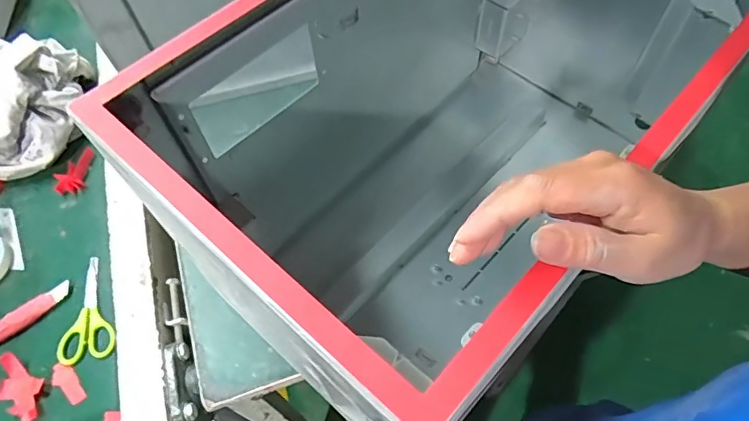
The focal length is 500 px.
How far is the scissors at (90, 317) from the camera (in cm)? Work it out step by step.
Opposite edges: (98, 259), (59, 363)
Actual size across the view: about 12.8 cm
Size in the image = sqrt((98 - 59)^2 + (363 - 259)^2) = 111 px
Depth = focal length * actual size / size in the image = 500 * 12.8 / 111 = 57.7 cm
